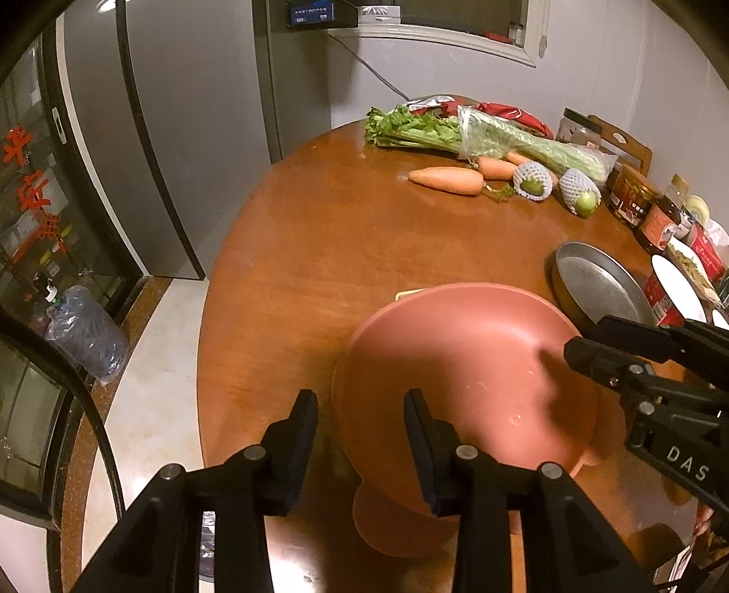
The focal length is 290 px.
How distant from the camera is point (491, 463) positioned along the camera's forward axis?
68 mm

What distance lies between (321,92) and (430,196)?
1.072 meters

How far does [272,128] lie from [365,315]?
0.758 metres

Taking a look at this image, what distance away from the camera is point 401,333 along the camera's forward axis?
0.530 ft

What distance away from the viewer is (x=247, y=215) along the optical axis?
288 millimetres

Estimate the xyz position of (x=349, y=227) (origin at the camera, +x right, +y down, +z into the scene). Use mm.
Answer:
(-14, -65, 270)

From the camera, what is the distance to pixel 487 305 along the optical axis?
172 millimetres

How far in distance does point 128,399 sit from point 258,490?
1266 millimetres

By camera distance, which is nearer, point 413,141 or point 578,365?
point 578,365

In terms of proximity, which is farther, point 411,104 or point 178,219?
point 178,219

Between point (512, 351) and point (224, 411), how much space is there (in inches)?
7.17

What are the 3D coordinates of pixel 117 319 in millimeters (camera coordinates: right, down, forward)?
(-1267, 80, 1081)

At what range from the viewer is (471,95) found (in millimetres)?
1031

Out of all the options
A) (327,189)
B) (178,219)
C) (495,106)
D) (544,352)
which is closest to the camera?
(544,352)

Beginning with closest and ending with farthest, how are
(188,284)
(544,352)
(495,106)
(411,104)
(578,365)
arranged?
1. (578,365)
2. (544,352)
3. (495,106)
4. (411,104)
5. (188,284)

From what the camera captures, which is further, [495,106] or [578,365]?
[495,106]

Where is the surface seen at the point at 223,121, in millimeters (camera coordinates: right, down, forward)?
(-397, -509, 646)

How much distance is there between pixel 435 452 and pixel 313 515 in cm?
9.0

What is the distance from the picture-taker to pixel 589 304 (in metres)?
0.216

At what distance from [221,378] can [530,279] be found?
264 millimetres

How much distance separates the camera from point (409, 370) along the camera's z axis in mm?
154

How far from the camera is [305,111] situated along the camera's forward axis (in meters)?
0.916

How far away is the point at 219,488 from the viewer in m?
0.060
